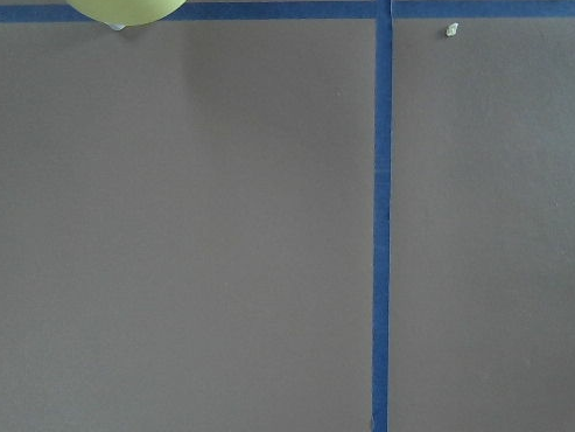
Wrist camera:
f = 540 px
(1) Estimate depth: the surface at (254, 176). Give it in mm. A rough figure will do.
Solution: 327
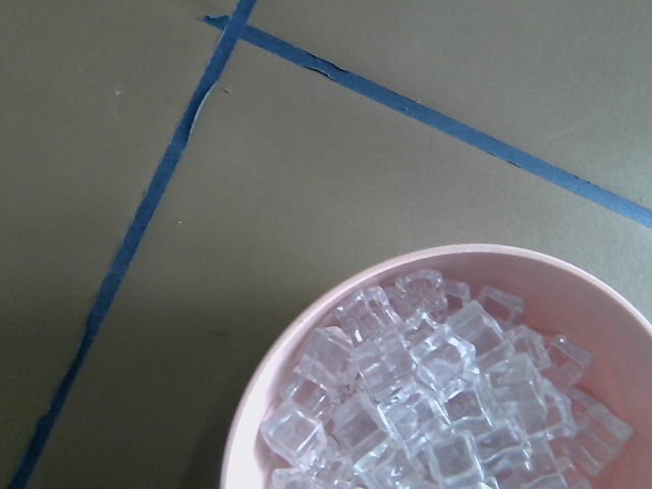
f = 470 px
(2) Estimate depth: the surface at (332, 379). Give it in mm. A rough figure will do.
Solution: 232
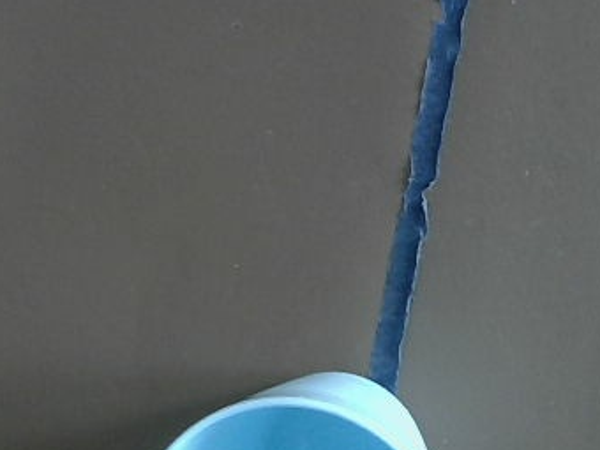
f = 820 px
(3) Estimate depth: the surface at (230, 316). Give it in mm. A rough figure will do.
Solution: 274
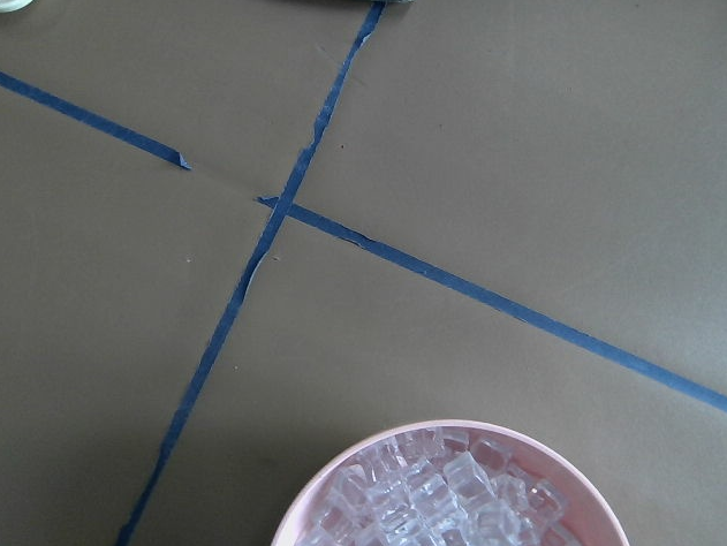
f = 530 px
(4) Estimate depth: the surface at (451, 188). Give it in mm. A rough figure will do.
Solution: 390
